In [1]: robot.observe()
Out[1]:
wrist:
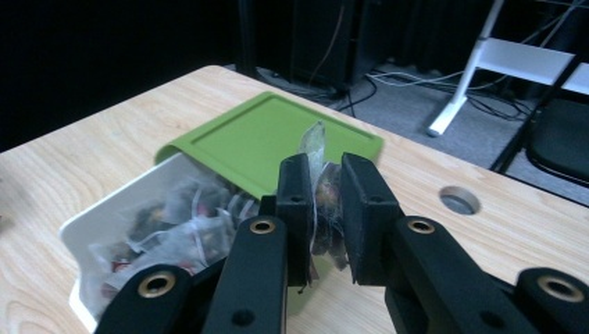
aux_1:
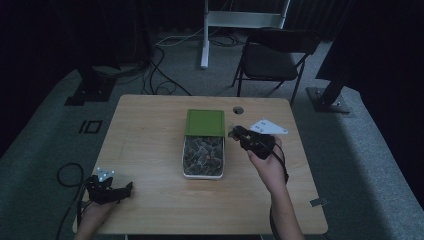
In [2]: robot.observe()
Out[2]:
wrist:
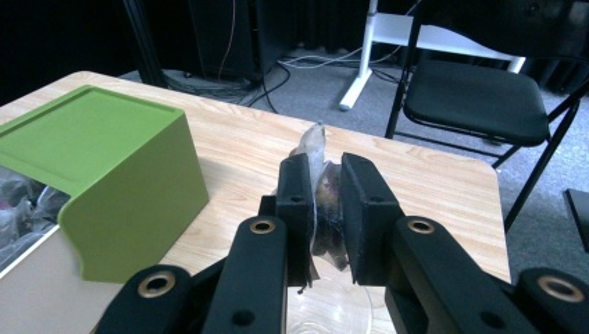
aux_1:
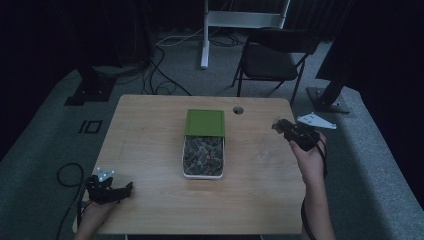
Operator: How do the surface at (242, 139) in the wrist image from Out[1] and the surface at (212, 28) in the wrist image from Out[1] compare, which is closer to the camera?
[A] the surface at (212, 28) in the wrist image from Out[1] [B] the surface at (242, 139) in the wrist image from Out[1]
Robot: [B]
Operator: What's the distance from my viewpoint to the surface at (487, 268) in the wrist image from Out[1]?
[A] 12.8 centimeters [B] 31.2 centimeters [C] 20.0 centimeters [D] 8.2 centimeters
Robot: [B]
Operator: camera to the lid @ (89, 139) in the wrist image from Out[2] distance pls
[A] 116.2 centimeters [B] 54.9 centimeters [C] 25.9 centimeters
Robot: [C]
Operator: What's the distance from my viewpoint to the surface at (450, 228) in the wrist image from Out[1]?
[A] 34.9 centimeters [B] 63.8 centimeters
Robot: [A]
